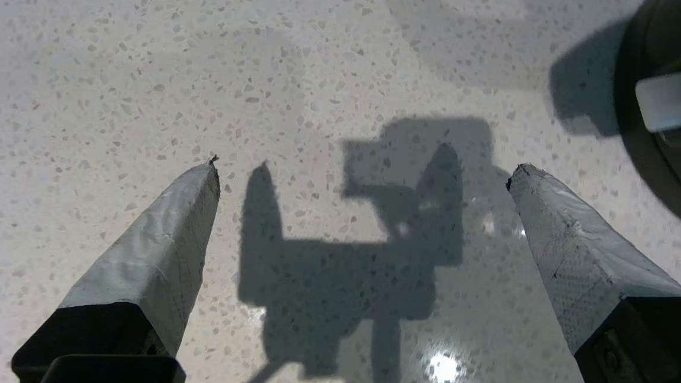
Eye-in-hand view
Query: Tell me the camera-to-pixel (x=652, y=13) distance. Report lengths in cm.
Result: 16.7 centimetres
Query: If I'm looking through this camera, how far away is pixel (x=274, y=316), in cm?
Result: 16.4 centimetres
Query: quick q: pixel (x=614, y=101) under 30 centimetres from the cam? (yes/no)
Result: yes
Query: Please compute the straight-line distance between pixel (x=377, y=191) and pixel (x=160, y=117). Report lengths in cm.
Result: 10.4 centimetres
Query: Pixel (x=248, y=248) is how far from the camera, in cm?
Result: 16.7 centimetres
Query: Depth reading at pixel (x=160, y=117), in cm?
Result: 17.4 centimetres
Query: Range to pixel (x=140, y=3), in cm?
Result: 18.0 centimetres
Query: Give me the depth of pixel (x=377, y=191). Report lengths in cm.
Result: 17.0 centimetres
